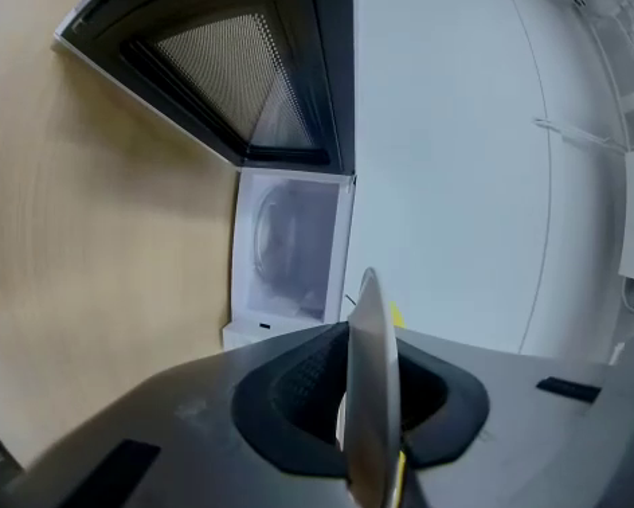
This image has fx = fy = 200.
<question>Depth reading at the spot at (231,149)? (Unit: inches) Roughly is fine.</question>
<answer>11 inches</answer>
<question>Depth reading at the spot at (472,219)? (Unit: inches) Roughly is fine.</question>
<answer>29 inches</answer>
<question>Depth reading at the spot at (442,49)? (Unit: inches) Roughly is fine.</question>
<answer>23 inches</answer>
